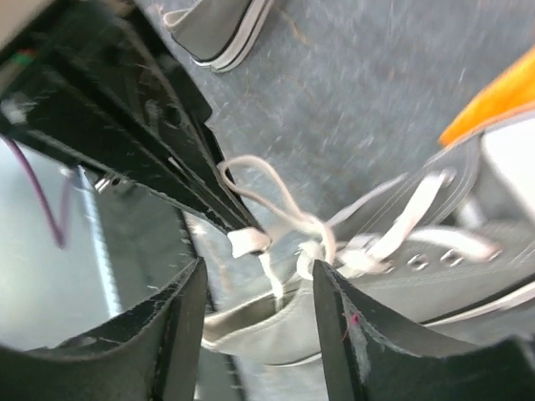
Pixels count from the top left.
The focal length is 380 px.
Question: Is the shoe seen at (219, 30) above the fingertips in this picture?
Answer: yes

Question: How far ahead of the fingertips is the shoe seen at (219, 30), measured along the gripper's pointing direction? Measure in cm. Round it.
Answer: approx. 26 cm

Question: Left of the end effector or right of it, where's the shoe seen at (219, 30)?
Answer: left

